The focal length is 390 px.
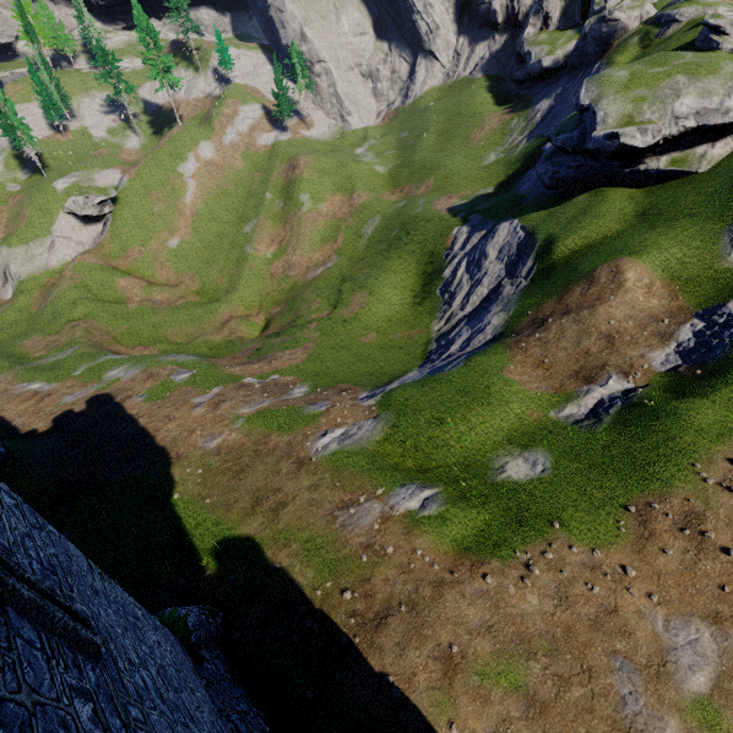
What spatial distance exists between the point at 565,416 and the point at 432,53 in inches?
2829

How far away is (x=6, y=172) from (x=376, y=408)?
7678 centimetres

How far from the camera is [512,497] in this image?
17.3 m

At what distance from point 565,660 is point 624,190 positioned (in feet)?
104

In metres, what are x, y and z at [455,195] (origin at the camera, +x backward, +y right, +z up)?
(-48.36, 10.84, 20.96)

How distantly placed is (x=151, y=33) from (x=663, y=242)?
243 ft

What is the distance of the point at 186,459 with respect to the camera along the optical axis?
23.9 m

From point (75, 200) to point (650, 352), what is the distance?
228 feet

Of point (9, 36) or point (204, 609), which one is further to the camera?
point (9, 36)

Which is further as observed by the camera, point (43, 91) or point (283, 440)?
point (43, 91)

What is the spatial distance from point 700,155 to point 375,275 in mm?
27956

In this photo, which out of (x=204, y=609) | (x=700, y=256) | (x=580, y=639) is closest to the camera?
(x=580, y=639)

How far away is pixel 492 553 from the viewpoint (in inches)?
595

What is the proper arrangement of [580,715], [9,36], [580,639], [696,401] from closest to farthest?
[580,715] < [580,639] < [696,401] < [9,36]

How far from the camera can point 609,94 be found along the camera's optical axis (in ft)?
93.1

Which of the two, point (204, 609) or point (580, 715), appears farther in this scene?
point (204, 609)

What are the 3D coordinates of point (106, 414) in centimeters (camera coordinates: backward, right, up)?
(-2897, -1953, -364)

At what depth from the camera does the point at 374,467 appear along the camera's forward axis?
20.3 meters

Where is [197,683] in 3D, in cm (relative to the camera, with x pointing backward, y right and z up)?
(-1041, -452, -849)

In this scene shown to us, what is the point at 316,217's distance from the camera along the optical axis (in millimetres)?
55783

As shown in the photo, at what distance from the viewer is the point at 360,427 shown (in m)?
24.1

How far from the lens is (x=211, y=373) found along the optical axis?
33.0 m

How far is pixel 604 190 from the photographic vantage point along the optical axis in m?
31.0
